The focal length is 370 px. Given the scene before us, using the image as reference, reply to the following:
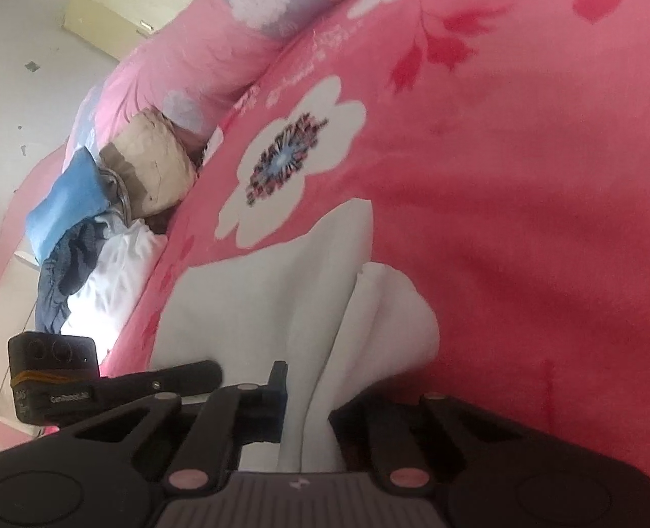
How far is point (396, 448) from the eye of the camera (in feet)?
0.219

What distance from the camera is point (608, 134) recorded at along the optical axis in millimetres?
118

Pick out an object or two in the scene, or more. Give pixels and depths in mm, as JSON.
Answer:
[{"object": "pink blanket", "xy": [532, 196], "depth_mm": 138}]

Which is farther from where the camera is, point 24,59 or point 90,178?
point 24,59

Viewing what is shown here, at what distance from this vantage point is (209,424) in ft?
0.237

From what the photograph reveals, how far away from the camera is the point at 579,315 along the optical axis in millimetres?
100

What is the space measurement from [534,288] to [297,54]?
63.2 cm

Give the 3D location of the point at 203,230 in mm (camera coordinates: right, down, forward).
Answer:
(-168, -47, 505)

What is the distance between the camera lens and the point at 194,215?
0.591 metres

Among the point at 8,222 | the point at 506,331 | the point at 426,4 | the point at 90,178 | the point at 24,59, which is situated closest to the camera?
the point at 506,331

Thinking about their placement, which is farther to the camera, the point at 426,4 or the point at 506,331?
the point at 426,4

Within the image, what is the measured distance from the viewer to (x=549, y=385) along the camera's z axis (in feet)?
0.320

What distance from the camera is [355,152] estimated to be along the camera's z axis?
280mm

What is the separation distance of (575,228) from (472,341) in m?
0.057

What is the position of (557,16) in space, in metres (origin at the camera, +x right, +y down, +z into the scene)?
(0.156, -0.163, 0.173)

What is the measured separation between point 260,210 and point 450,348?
0.871ft

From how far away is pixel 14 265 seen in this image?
1.139 meters

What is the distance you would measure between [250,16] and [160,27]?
1.726 meters
